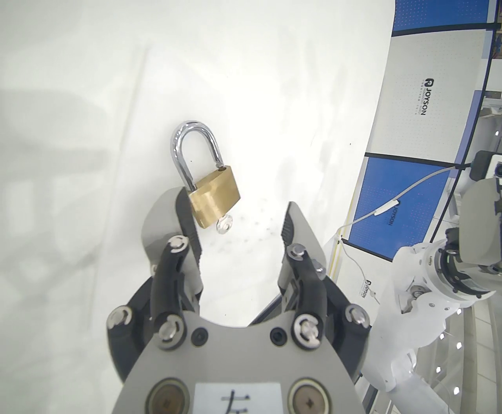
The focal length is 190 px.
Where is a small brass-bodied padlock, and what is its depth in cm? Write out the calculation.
Location: (215, 194)
Edge pixels: (186, 121), (221, 217)
Size in the image = √((221 - 186)² + (217 - 121)²) = 102 px
True size ≈ 7.3 cm
Distance = focal length · true size / size in the image = 190 · 7.3 / 102 = 13.6 cm
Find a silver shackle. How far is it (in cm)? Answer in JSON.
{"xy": [187, 127], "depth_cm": 12.4}
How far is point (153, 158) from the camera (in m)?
0.120
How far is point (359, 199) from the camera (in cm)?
286.2
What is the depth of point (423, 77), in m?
1.873
